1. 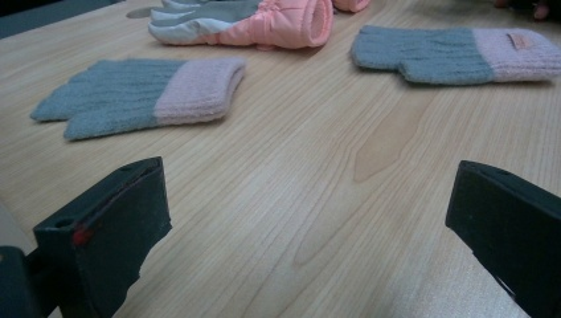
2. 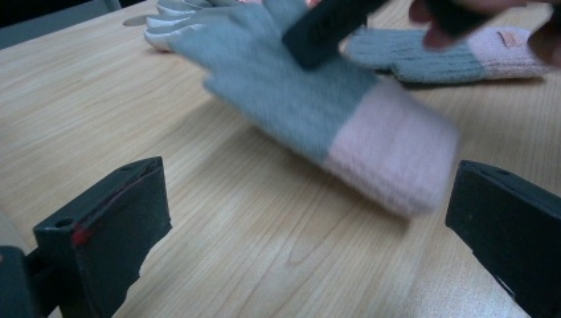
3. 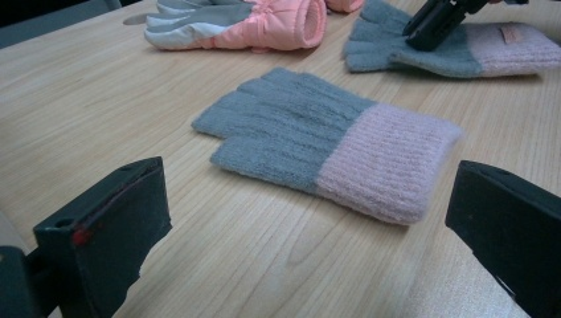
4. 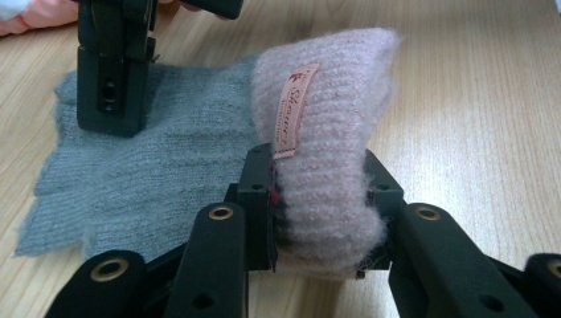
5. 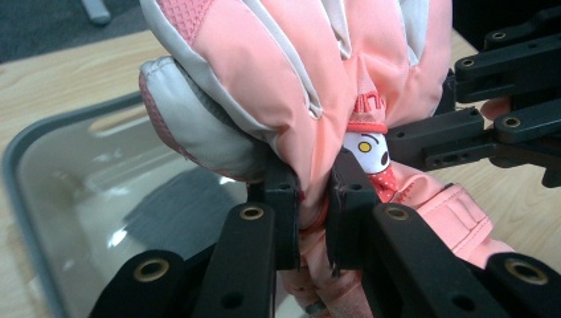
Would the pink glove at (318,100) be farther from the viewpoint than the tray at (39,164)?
Nope.

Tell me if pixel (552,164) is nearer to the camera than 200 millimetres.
Yep.

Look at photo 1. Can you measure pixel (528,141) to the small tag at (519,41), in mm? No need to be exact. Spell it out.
One hundred fourteen millimetres.

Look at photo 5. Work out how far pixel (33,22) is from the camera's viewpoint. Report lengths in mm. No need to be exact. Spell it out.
One thousand seventy-three millimetres.

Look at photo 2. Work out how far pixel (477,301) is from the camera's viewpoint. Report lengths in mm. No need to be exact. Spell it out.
One hundred twelve millimetres.

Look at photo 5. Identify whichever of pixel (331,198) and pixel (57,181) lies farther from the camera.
Pixel (57,181).

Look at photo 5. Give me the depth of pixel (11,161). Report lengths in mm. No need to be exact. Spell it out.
One hundred ninety-eight millimetres.

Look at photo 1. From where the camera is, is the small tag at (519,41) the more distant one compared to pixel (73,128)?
Yep.

